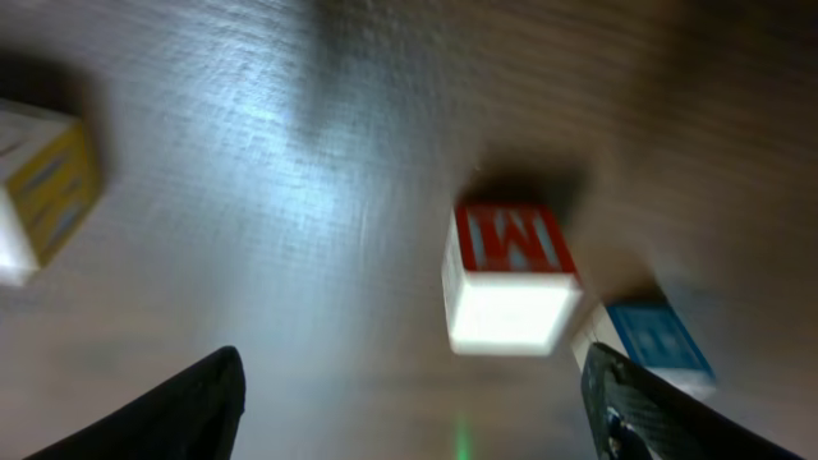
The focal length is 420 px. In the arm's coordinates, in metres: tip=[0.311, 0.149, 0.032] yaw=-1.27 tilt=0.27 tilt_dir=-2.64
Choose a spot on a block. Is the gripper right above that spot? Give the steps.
Block: at (49, 184)
Going straight down, the gripper lands at: (397, 242)
Gap right in the image: about -0.080 m
Gap up in the image: about 0.034 m
Image right, in the arm's axes = (cos(yaw), sin(yaw)) = (cos(-1.27), sin(-1.27)) = (0.296, -0.955)
Image up, in the arm's axes = (-sin(yaw), cos(yaw)) = (0.955, 0.296)
Move = gap right * image right + gap up * image up = -0.080 * (0.296, -0.955) + 0.034 * (0.955, 0.296) = (0.009, 0.086) m
Goal = tip + move = (0.311, 0.149) + (0.009, 0.086) = (0.320, 0.235) m
Length of the move = sqrt(0.009^2 + 0.086^2) = 0.086 m
Lined up (within 0.02 m)? 0.086 >= 0.02, so no
